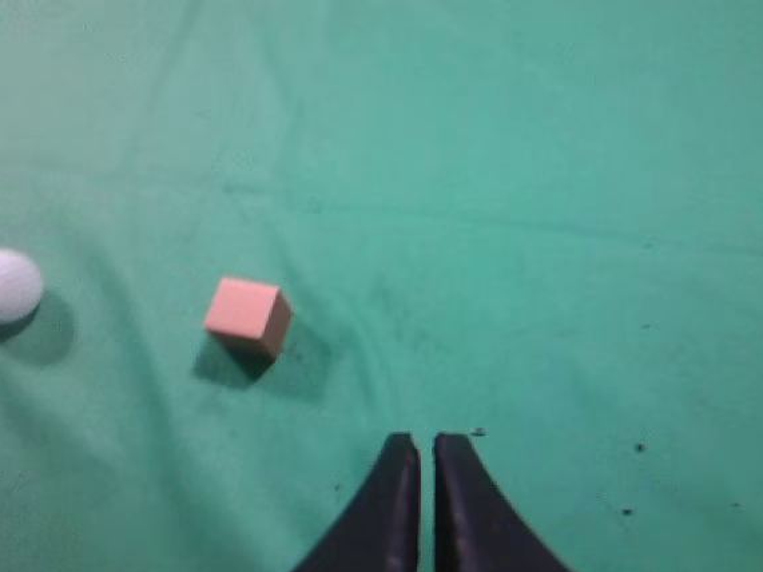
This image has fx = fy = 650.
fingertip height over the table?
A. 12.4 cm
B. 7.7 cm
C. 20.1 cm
C.

